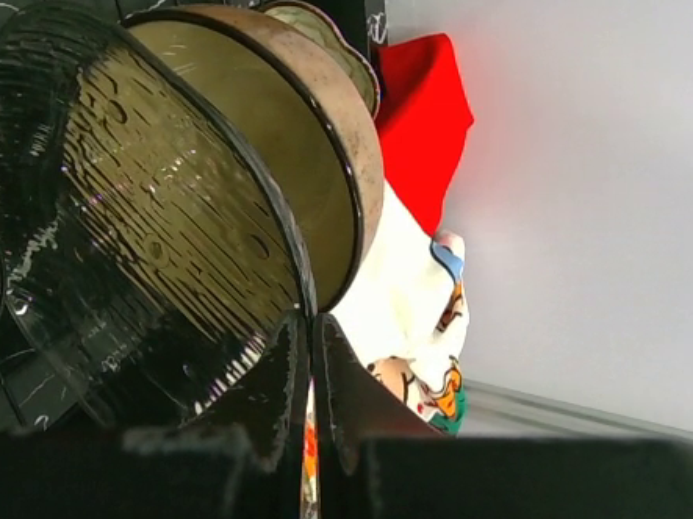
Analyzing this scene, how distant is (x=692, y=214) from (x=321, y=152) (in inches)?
17.71

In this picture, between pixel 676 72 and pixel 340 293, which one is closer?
pixel 340 293

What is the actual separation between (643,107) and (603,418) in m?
0.344

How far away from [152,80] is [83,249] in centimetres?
6.6

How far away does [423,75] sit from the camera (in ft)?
1.601

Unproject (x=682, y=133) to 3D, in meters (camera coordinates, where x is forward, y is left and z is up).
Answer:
(0.499, -0.269, 0.101)

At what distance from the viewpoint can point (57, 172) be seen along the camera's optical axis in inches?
7.18

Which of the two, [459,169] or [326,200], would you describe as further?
[459,169]

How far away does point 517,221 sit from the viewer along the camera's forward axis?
0.604 metres

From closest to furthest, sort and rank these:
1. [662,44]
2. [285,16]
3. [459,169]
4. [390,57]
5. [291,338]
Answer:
1. [291,338]
2. [285,16]
3. [662,44]
4. [390,57]
5. [459,169]

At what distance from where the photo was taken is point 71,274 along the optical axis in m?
0.198

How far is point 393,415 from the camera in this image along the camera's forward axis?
83mm

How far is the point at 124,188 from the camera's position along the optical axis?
0.571 feet

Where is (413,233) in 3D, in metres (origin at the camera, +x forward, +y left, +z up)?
(0.462, -0.050, 0.020)

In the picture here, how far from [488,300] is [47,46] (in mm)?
569

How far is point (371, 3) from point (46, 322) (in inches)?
16.28

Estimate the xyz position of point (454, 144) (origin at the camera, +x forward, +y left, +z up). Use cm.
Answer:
(51.8, -9.0, 9.7)

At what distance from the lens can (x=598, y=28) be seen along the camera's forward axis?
483mm

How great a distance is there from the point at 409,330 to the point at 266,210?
322 millimetres

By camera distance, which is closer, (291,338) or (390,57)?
(291,338)

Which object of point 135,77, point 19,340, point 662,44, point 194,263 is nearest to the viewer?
point 135,77

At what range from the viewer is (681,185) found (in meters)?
0.520

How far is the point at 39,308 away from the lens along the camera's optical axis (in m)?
0.207
